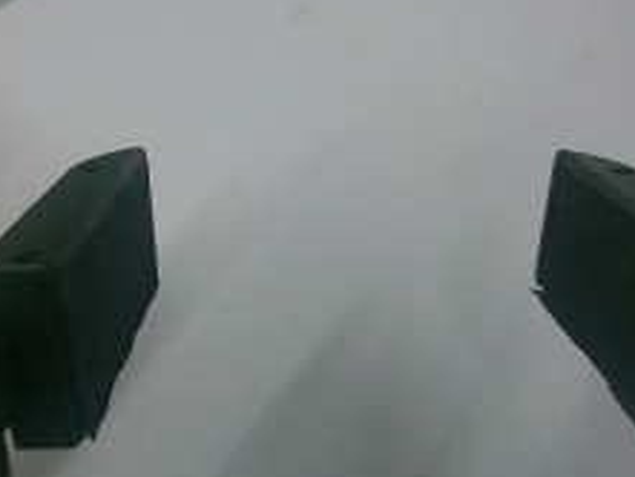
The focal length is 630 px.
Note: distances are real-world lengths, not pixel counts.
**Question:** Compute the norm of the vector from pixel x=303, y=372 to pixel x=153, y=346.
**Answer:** 34 millimetres

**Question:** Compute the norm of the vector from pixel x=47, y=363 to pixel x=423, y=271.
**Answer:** 90 millimetres

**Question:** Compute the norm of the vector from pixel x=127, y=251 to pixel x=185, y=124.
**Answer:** 84 millimetres

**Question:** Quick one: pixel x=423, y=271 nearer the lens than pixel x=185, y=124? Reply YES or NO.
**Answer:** YES

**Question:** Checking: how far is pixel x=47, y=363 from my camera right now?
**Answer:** 77 millimetres

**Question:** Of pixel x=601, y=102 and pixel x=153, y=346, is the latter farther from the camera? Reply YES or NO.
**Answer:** NO

